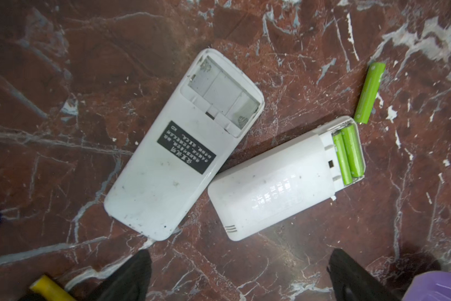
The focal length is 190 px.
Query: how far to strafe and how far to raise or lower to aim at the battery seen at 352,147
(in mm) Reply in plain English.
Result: 91 millimetres right and 26 millimetres up in the end effector's frame.
